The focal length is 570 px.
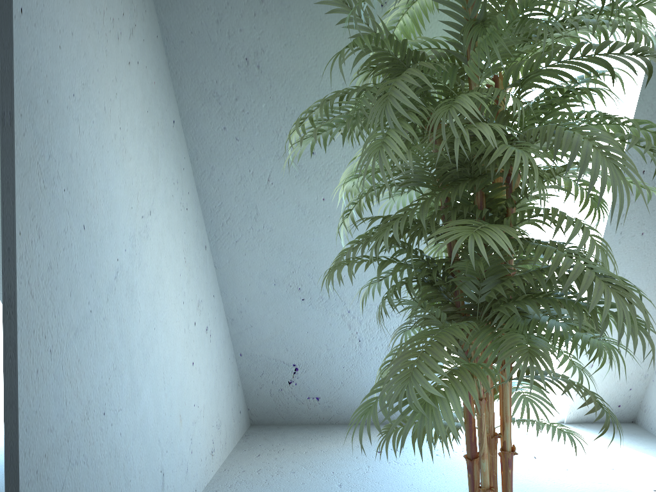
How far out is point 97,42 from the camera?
1.60 meters

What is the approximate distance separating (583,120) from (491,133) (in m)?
0.42

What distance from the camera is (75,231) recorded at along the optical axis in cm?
145

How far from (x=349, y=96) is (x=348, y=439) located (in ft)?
6.94

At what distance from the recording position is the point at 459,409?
109 cm

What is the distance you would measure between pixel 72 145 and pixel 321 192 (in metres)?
1.19

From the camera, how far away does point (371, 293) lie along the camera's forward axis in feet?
9.11

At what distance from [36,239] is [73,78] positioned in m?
0.45

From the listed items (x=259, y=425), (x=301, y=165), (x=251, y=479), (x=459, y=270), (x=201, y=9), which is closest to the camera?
(x=459, y=270)

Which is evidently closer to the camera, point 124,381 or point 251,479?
point 124,381

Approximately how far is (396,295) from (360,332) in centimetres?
142

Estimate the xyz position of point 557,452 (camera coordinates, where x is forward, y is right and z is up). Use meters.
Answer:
(2.79, 1.13, -1.01)

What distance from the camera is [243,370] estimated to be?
3.14 meters

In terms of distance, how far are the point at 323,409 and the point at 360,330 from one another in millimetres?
662

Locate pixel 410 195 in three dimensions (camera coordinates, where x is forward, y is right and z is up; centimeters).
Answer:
(183, 27, 16)

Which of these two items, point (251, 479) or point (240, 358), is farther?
point (240, 358)

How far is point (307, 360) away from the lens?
3.07 metres

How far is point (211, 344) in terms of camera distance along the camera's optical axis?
2.64 meters

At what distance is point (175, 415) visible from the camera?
7.01ft

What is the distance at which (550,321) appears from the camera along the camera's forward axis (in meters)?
1.29

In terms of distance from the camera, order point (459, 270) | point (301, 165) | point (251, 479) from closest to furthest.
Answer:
point (459, 270), point (301, 165), point (251, 479)

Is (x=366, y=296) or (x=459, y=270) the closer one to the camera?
(x=459, y=270)

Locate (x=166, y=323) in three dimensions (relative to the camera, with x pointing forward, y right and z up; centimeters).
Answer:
(207, -59, -28)
